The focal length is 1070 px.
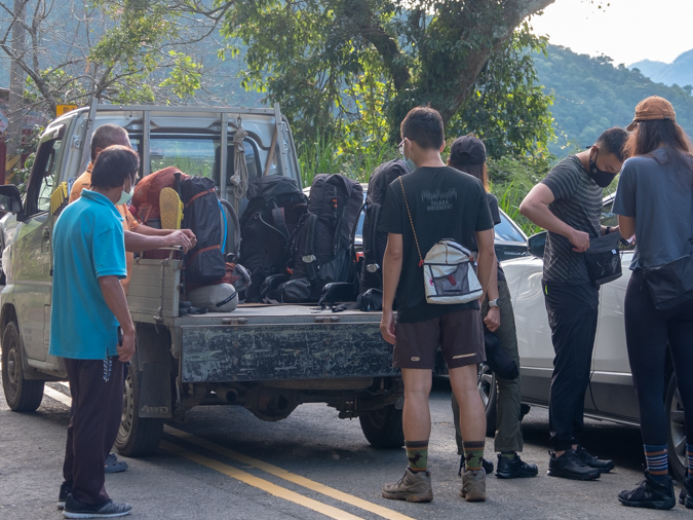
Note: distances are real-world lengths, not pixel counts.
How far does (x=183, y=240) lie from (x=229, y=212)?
48.3 inches

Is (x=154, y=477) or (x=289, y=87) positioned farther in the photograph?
(x=289, y=87)

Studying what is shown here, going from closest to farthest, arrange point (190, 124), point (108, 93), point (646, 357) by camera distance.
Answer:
point (646, 357) < point (190, 124) < point (108, 93)

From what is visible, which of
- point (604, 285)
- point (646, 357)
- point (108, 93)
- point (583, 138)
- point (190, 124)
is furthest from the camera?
point (583, 138)

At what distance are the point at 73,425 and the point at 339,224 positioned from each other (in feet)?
8.29

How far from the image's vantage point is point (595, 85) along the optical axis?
2098 inches

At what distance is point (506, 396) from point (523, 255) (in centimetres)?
313

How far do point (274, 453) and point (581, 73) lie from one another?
51.3 meters

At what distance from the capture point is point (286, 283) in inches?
272

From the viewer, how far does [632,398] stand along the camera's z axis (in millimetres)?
5942

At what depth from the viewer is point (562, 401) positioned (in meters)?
6.00

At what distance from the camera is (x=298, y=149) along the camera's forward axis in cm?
2109

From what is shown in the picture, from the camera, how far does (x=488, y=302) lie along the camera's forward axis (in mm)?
5793

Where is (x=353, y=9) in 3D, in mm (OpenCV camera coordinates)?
(135, -4714, 20126)

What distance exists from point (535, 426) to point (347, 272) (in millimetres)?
2074

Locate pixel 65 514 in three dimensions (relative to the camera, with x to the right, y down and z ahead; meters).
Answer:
(-1.32, 1.19, 5.00)

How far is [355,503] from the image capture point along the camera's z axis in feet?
17.3

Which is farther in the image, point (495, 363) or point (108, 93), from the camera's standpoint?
point (108, 93)

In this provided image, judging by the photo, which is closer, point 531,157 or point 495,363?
point 495,363

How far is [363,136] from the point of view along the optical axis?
23.1m

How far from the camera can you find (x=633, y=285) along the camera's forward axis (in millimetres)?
5359

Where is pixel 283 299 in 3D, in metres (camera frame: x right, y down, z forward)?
(-0.40, 0.26, 6.89)

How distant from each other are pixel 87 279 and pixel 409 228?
1588mm
